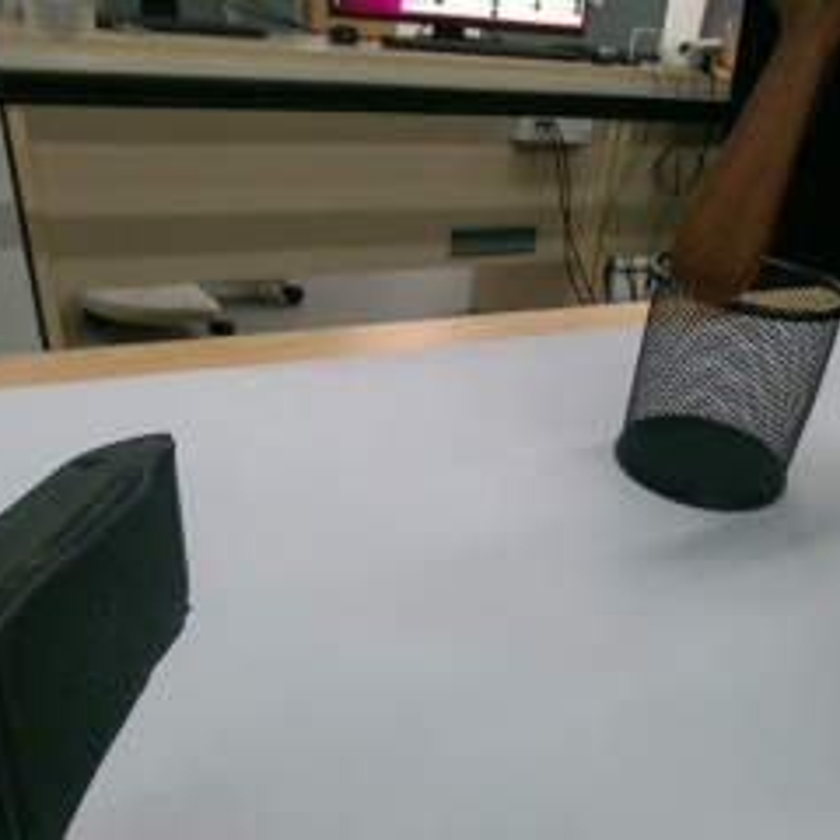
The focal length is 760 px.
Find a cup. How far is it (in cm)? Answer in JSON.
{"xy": [733, 358], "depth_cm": 31.8}
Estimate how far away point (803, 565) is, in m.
0.31
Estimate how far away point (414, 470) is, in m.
0.36
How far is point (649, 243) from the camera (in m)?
1.82
